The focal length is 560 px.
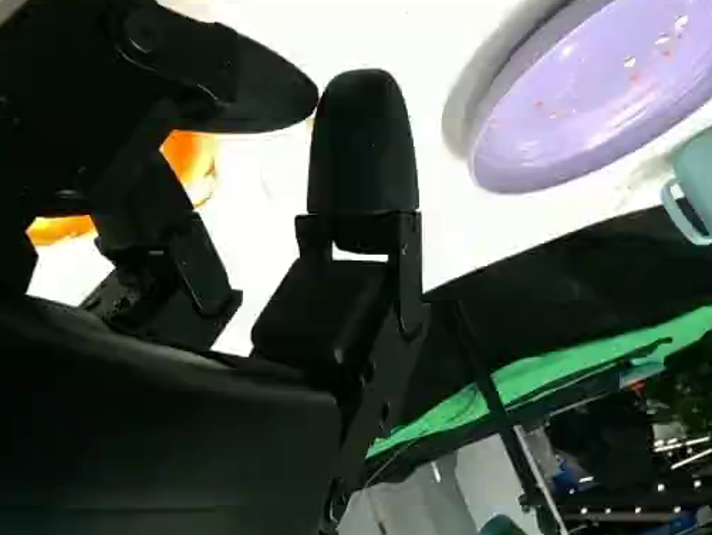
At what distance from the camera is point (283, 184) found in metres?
0.330

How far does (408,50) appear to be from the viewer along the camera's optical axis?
0.878ft

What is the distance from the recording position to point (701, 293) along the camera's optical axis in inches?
30.35

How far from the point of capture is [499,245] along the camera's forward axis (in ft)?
1.764

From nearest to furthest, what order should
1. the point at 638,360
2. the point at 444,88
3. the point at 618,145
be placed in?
the point at 444,88 → the point at 618,145 → the point at 638,360

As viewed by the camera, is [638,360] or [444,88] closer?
[444,88]

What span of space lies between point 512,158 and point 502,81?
0.107m

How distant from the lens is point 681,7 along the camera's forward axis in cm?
31.3

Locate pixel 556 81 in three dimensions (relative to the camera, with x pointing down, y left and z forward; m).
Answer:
(-0.114, -0.123, 0.337)

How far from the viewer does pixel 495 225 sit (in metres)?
0.494

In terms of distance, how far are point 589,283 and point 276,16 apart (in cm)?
68.7

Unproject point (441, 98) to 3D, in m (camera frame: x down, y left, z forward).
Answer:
(-0.094, -0.047, 0.307)

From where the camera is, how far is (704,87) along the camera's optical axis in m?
0.378

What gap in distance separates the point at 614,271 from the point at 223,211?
64.7 centimetres

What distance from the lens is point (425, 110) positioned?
1.021 feet

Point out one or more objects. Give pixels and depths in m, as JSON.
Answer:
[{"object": "plate", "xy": [635, 63], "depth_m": 0.352}]

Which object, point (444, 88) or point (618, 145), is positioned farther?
point (618, 145)
